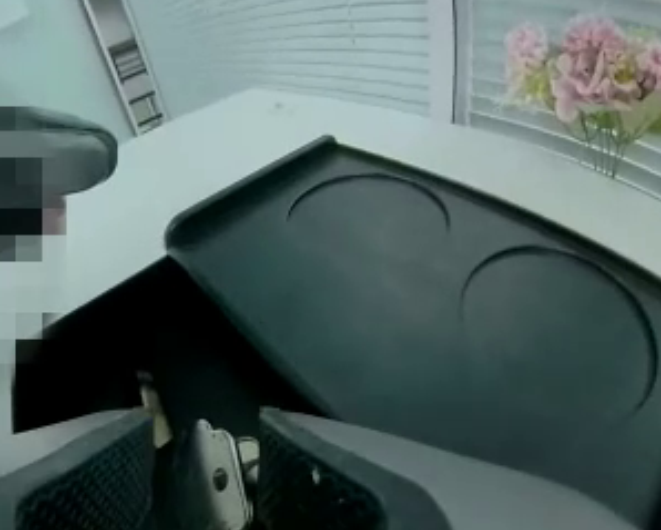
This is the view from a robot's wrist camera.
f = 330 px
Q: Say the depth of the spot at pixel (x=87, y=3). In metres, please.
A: 1.184 m
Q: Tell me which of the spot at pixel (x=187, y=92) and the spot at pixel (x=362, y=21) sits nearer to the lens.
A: The spot at pixel (x=362, y=21)
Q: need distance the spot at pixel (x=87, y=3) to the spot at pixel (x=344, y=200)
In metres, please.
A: 2.117 m
